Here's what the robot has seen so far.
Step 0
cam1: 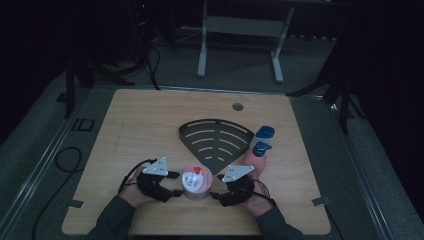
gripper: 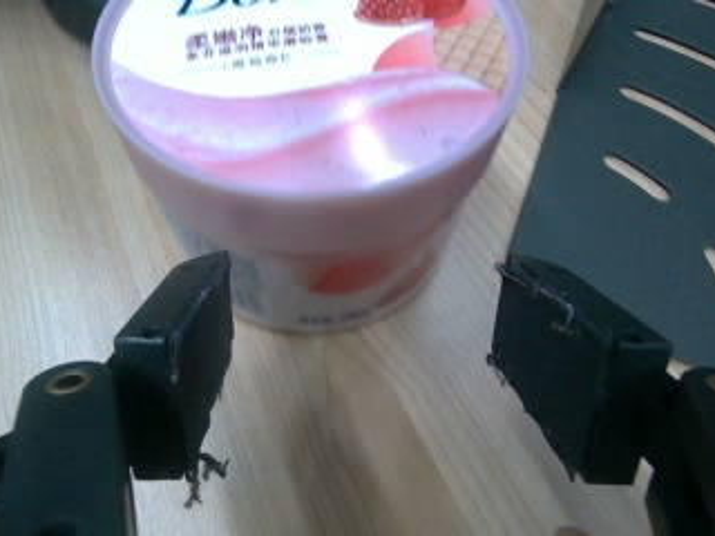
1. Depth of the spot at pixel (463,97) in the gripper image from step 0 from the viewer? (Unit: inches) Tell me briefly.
Looks like 3.9 inches.
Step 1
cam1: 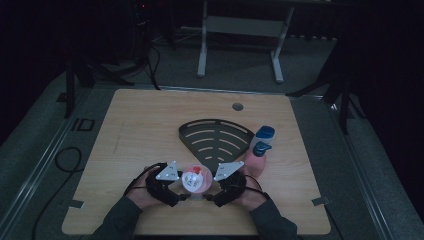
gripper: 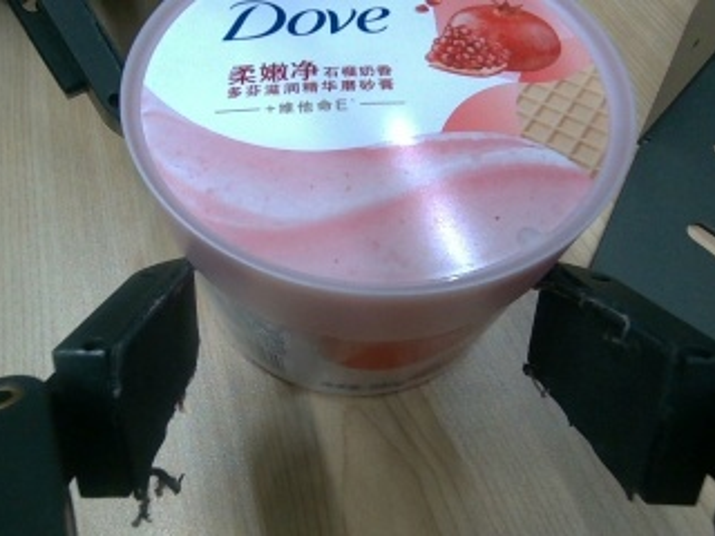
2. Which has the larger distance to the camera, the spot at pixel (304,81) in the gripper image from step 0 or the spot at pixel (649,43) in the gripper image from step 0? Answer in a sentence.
The spot at pixel (649,43) in the gripper image from step 0 sits farther back.
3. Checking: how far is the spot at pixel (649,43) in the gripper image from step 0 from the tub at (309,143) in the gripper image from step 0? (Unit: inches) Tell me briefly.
About 8.0 inches.
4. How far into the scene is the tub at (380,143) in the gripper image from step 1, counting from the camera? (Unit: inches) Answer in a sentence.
The tub at (380,143) in the gripper image from step 1 sits about 2.9 inches away.
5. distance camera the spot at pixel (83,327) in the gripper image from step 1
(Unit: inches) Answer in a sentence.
Its depth is about 2.5 inches.
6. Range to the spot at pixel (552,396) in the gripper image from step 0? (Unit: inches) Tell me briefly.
Close to 3.3 inches.
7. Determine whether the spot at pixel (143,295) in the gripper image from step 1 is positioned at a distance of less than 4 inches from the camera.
yes
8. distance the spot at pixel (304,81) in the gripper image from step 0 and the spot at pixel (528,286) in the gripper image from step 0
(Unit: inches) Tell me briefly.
Around 2.3 inches, point to point.
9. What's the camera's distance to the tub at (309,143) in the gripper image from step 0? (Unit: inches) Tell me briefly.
Somewhere near 3.6 inches.
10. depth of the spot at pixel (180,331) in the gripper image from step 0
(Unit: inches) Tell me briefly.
Close to 2.7 inches.
